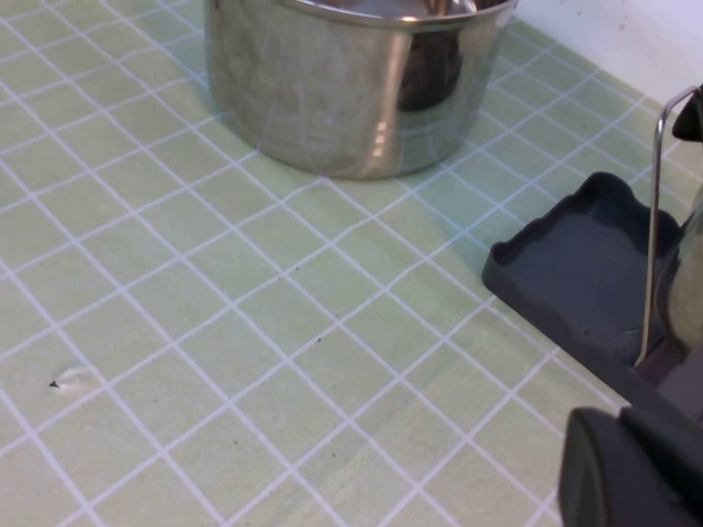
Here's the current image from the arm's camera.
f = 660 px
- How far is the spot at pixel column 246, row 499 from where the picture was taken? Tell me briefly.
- Close to 32.4 cm.
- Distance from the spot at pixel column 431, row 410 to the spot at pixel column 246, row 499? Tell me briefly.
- ~10.9 cm
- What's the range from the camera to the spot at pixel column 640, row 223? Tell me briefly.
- 48.1 cm.
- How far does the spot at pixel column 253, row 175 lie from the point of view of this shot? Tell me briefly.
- About 45.4 cm.
